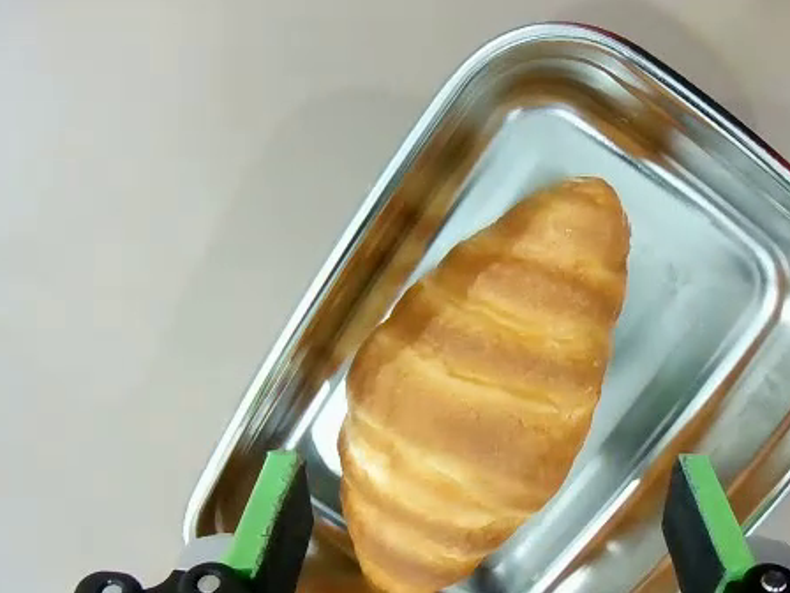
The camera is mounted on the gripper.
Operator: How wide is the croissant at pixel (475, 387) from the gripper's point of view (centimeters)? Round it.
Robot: 6 centimeters
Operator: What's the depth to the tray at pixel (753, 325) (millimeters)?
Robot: 188 millimeters
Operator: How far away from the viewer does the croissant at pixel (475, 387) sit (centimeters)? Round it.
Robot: 16 centimeters
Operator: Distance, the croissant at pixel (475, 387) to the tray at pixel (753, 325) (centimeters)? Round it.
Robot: 9 centimeters
